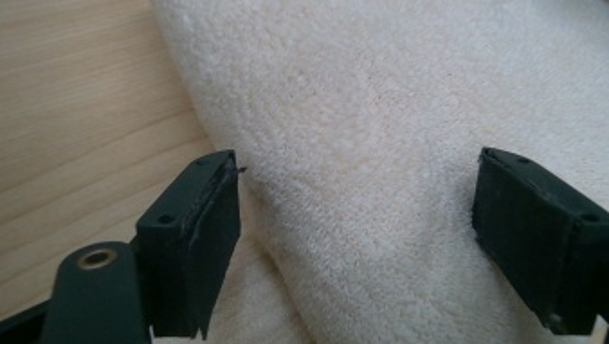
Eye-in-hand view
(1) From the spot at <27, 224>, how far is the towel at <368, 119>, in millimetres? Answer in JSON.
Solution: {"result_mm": 109}
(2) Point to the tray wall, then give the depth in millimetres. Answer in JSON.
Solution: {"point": null, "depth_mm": null}
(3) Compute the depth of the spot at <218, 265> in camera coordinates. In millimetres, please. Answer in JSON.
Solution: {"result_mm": 82}
